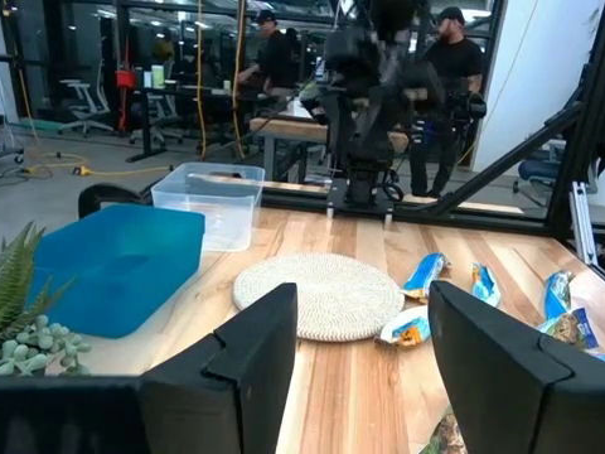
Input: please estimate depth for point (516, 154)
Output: About 27.0 inches from the camera.
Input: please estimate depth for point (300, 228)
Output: About 26.9 inches from the camera.
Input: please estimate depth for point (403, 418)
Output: About 12.4 inches from the camera.
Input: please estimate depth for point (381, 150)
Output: About 27.3 inches from the camera.
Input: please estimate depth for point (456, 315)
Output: About 3.3 inches from the camera.
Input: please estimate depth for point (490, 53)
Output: About 137.7 inches from the camera.
